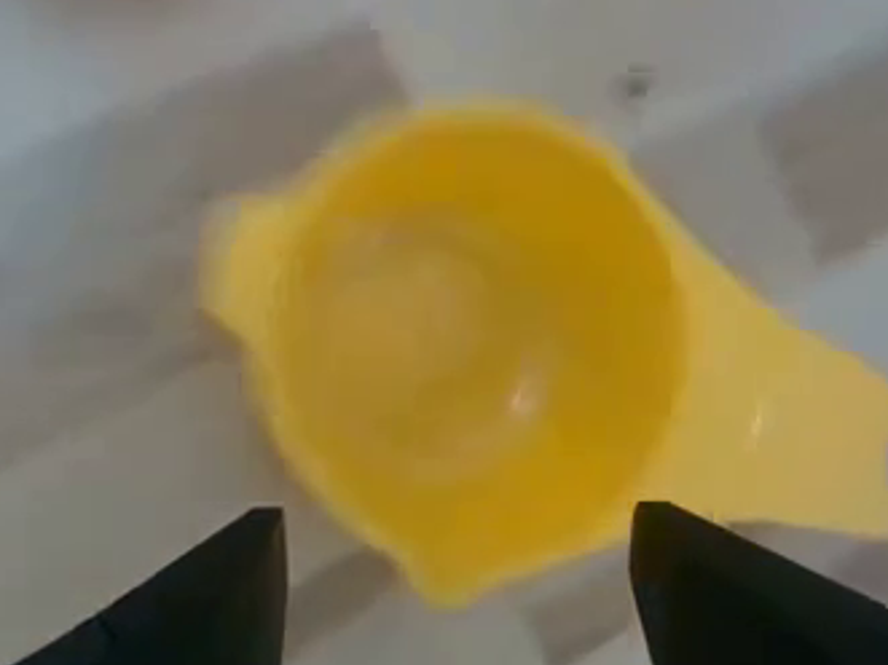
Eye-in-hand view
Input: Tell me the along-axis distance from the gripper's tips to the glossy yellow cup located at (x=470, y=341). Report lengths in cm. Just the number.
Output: 6.1
